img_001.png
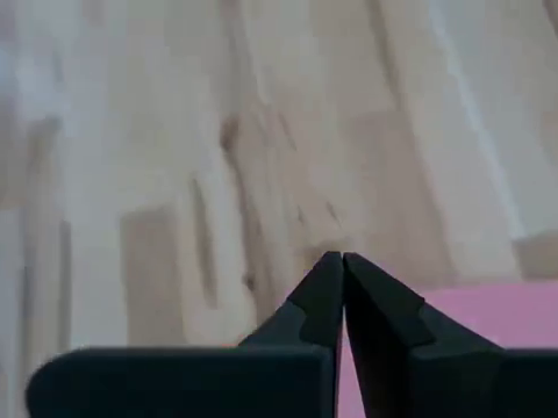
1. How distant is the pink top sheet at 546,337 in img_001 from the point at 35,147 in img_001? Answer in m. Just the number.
0.411
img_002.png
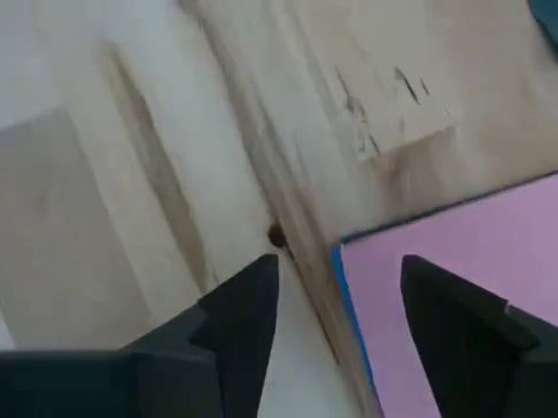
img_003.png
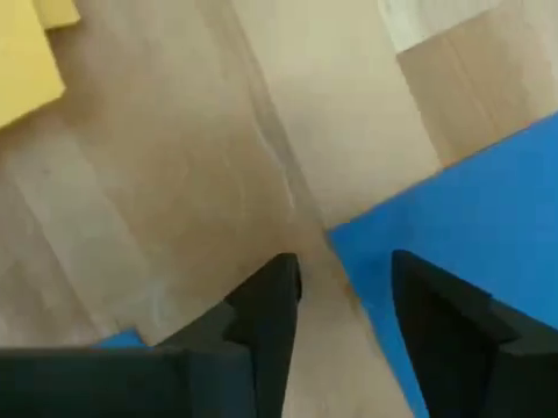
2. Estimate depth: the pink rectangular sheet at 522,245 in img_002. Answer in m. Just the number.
0.129
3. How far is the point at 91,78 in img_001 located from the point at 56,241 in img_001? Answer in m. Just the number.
0.147
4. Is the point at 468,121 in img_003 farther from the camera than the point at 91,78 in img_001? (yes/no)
No
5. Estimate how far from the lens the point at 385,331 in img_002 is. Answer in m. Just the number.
0.127
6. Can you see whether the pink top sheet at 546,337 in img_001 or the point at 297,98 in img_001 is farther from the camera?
point at 297,98 in img_001
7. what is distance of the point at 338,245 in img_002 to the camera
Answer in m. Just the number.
0.132
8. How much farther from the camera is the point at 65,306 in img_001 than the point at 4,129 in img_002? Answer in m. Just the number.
0.164
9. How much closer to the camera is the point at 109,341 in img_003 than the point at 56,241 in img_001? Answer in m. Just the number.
0.218
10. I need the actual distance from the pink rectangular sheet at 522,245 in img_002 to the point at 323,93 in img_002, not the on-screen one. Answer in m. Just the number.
0.090
